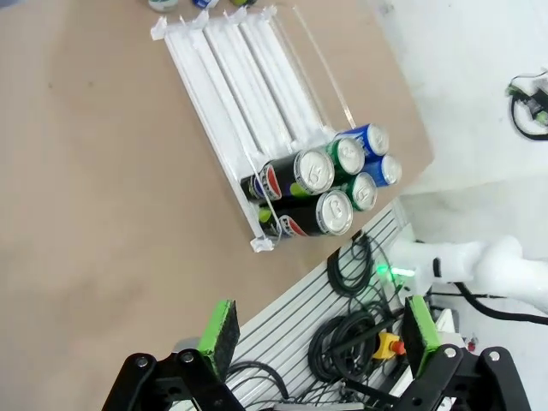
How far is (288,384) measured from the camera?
660 millimetres

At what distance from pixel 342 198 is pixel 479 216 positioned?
1684 mm

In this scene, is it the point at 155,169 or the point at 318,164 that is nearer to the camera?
the point at 318,164

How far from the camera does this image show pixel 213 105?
1.433 feet

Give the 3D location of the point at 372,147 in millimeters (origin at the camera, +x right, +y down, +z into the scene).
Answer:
(145, -89, 431)

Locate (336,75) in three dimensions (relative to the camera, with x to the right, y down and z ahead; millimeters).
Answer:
(139, -287, 619)

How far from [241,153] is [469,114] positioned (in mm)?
1559

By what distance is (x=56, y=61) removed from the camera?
0.310 m

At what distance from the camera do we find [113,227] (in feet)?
1.154

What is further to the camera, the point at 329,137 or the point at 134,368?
the point at 329,137

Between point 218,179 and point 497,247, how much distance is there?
26.04 inches

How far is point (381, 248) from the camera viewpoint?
2.837 feet

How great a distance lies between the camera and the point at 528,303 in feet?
1.717

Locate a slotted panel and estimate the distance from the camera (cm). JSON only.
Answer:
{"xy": [294, 318], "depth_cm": 68.5}

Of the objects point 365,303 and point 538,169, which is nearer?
point 365,303

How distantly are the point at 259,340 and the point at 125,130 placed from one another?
492mm

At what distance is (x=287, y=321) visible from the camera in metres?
0.672

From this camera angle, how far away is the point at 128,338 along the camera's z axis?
1.138ft
